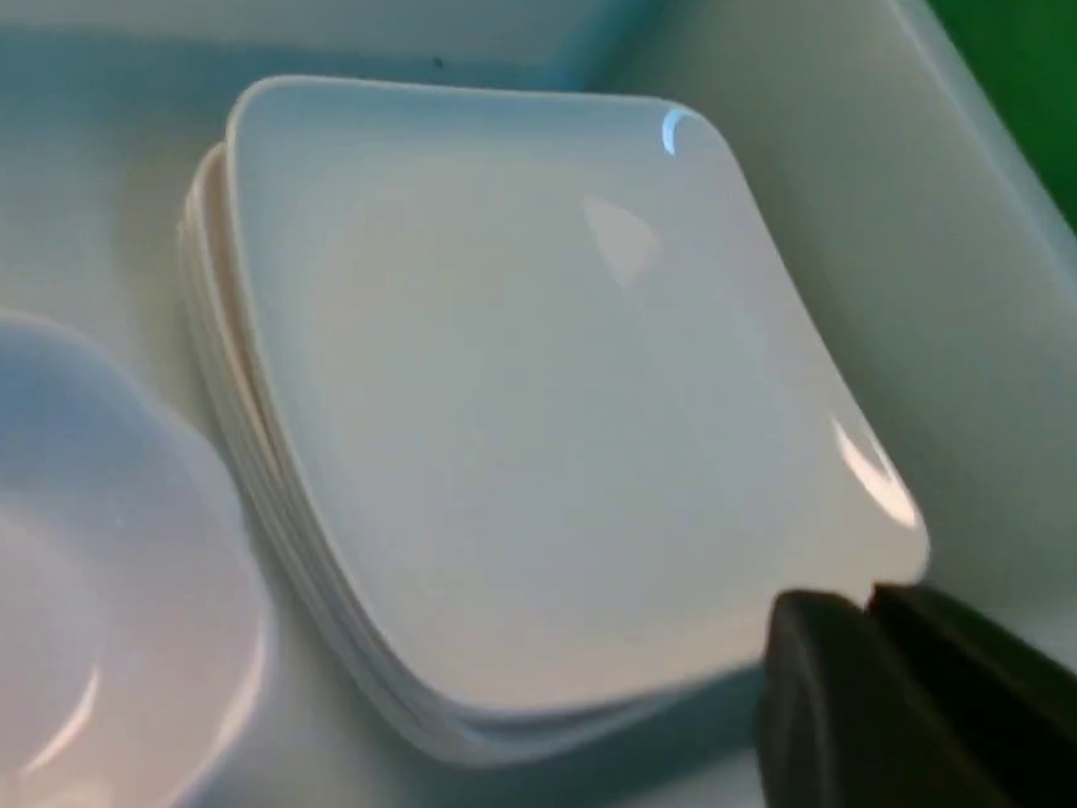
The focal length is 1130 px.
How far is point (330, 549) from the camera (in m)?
0.313
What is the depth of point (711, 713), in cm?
36.5
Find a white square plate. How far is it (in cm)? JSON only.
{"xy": [539, 410], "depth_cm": 37.8}
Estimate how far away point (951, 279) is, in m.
0.423
